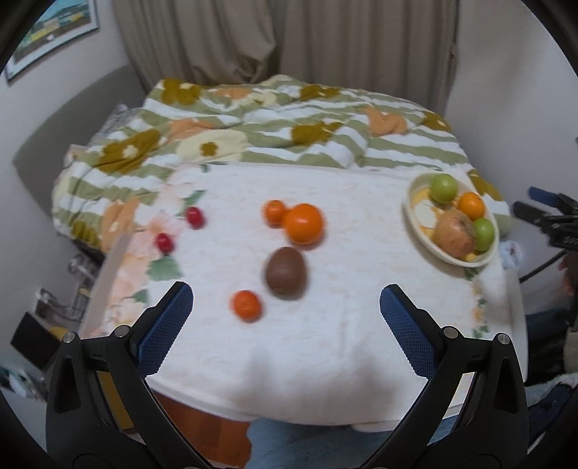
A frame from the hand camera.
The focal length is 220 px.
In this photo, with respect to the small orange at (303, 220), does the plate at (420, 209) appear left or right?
right
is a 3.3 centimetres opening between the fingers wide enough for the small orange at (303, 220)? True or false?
false
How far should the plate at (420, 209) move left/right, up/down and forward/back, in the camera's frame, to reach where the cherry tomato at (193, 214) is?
36.8 centimetres to the left / 0.9 centimetres down / 0.6 centimetres back
